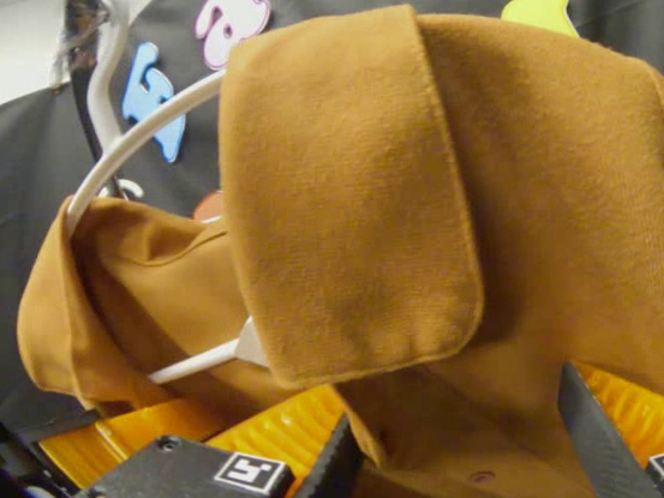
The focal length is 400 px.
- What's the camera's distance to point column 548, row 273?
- 11.1 centimetres.
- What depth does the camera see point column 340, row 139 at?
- 9.2 centimetres.
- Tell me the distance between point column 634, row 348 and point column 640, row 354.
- 0.4 centimetres.
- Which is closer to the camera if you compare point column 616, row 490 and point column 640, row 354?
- Point column 616, row 490.
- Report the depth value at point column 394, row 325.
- 10.0 centimetres.
